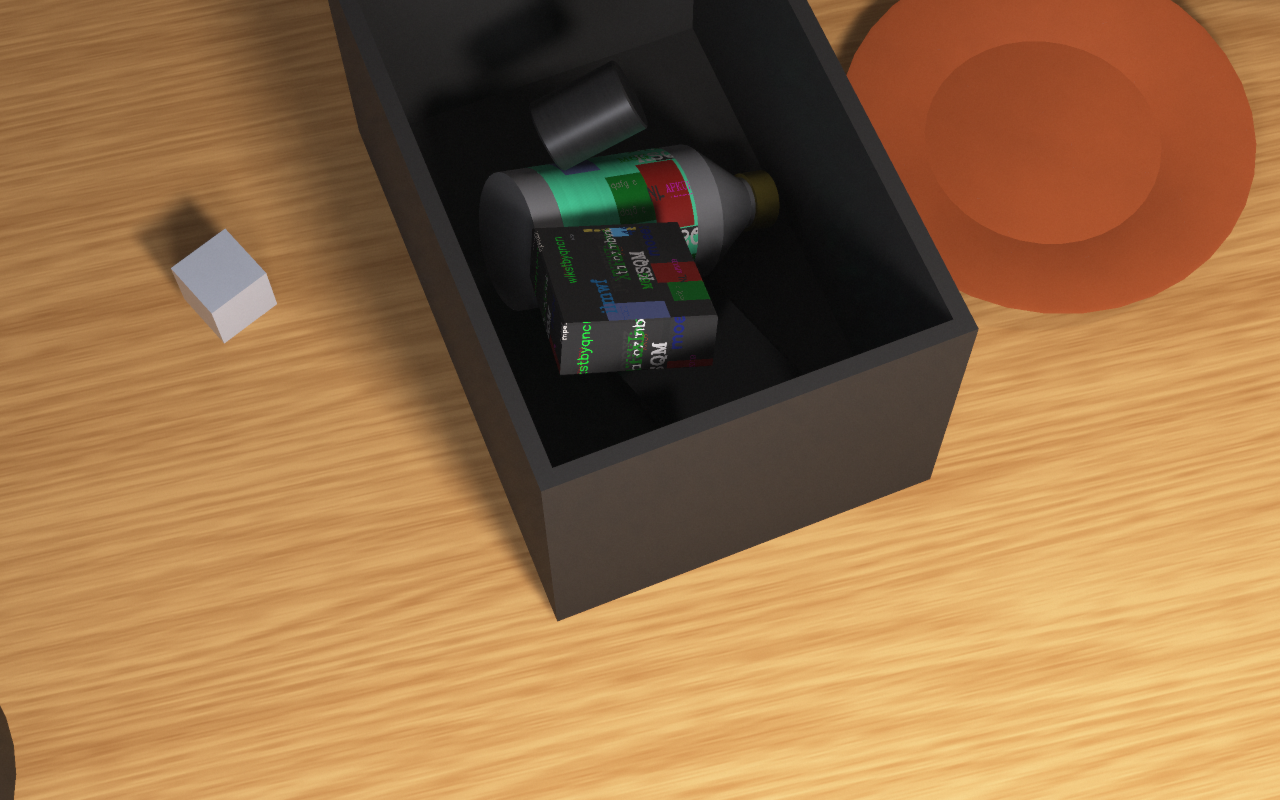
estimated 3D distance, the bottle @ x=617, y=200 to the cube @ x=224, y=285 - 21 cm
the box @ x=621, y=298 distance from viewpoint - 94 cm
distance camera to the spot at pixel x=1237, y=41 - 116 cm
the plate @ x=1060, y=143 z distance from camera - 113 cm
